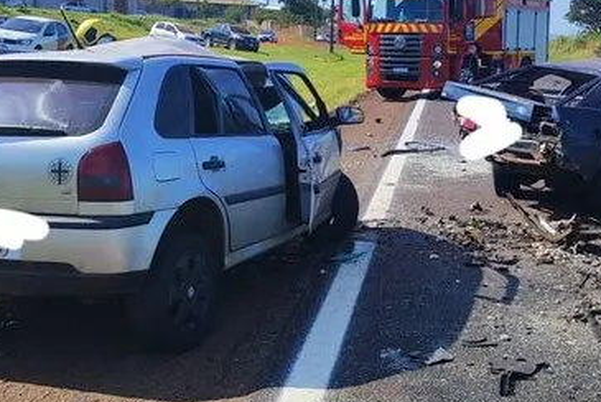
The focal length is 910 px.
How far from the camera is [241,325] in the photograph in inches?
219

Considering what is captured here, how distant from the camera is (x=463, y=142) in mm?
9041

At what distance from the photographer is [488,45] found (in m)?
25.8

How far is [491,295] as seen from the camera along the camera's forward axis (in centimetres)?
612

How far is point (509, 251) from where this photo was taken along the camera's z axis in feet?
24.1

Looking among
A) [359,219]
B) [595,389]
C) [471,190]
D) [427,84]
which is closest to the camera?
[595,389]

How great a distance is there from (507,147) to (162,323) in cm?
473

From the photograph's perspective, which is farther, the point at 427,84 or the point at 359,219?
the point at 427,84

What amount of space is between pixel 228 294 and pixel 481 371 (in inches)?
80.3

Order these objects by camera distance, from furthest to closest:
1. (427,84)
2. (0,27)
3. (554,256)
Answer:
(0,27)
(427,84)
(554,256)

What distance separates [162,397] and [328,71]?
34.5 m

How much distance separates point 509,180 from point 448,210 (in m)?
0.92

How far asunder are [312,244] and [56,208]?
10.0 feet

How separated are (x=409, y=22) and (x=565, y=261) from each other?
17982 millimetres

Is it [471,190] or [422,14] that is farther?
[422,14]

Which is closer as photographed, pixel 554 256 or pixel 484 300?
pixel 484 300

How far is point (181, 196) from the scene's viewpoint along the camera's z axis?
16.6 ft

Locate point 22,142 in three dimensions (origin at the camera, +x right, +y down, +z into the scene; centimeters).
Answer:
(-136, -30, 478)

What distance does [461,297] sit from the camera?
19.9 ft

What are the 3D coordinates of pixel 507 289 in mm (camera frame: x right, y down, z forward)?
(1449, 620, 6283)

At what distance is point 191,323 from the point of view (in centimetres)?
514

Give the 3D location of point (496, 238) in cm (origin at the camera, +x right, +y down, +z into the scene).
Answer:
(170, 33, 781)

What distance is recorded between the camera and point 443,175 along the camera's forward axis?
11351 millimetres
